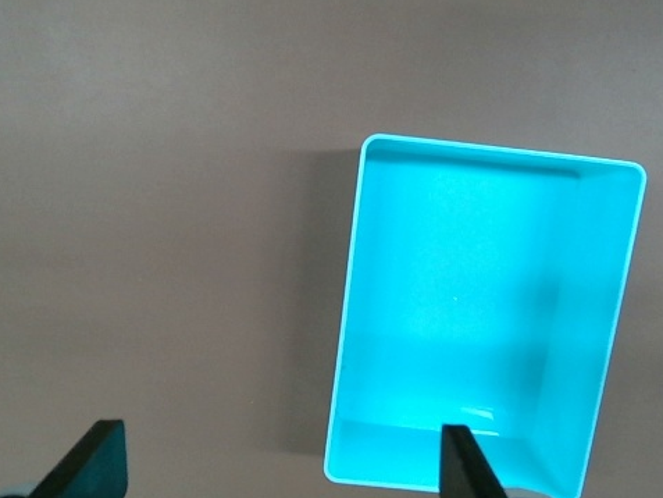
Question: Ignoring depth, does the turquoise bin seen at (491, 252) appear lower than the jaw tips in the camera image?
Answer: no

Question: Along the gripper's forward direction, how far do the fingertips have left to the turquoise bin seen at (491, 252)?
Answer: 40.0 centimetres

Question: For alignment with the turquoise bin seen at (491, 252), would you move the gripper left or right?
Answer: right

